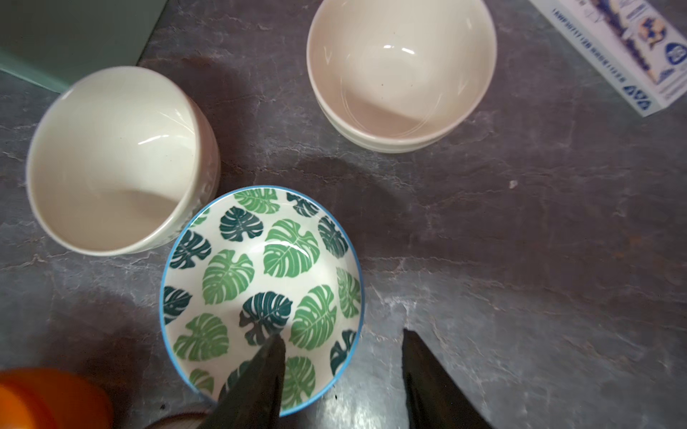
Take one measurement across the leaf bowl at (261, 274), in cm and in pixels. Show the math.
True size: about 12.4 cm
Edges: (162, 275), (362, 319)
Size in the image = sqrt((362 - 162)^2 + (319 - 275)^2) = 205 px
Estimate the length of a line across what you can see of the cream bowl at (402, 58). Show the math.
True size: about 10.8 cm
Edges: (309, 76), (492, 76)
Size in the image = 492 - 309 = 183 px
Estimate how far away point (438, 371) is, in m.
0.07
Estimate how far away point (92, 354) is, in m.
0.20
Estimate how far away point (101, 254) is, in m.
0.14
